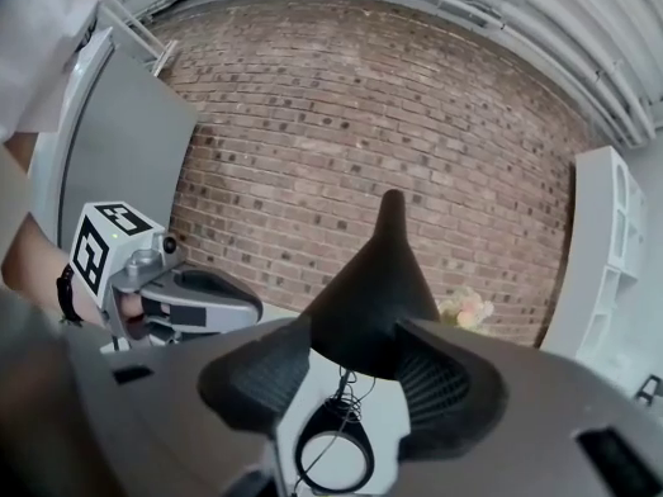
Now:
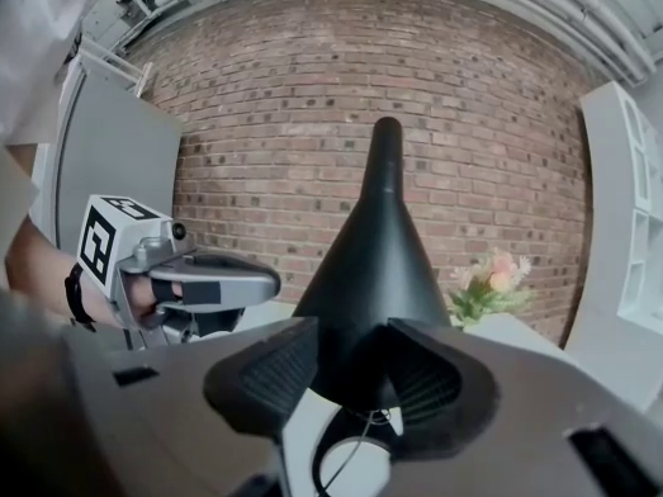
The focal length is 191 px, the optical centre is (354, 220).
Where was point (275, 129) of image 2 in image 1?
[289, 140]
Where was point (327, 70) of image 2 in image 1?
[348, 92]
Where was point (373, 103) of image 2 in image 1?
[384, 133]
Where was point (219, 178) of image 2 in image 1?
[226, 175]
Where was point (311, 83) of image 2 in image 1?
[330, 101]
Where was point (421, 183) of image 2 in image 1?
[414, 215]
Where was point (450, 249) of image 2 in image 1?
[429, 277]
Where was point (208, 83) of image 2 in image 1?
[230, 76]
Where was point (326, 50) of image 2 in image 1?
[350, 71]
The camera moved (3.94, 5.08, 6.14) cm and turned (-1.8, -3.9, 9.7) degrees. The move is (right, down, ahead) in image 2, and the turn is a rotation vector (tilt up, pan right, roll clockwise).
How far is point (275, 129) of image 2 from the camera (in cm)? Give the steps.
In image 1: (289, 140)
Lens distortion: too large to triangulate
Depth by eye ≈ 70.6 cm
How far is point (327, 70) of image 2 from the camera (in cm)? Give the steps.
In image 1: (348, 92)
Lens distortion: too large to triangulate
Depth by eye ≈ 69.2 cm
